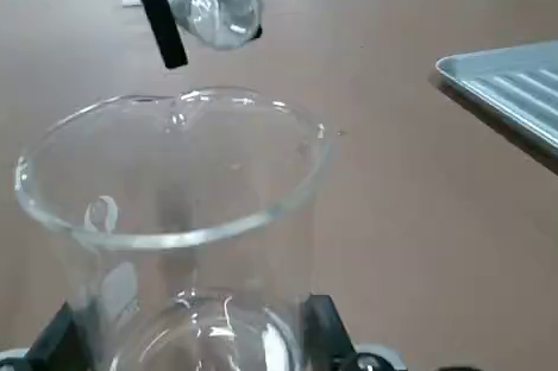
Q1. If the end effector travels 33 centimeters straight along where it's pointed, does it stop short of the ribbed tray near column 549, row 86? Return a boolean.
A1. False

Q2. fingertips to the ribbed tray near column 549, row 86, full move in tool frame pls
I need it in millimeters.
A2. The TCP reaches the ribbed tray near column 549, row 86 after a tool-frame translation of 244 millimeters to the right, 76 millimeters up and 193 millimeters forward.

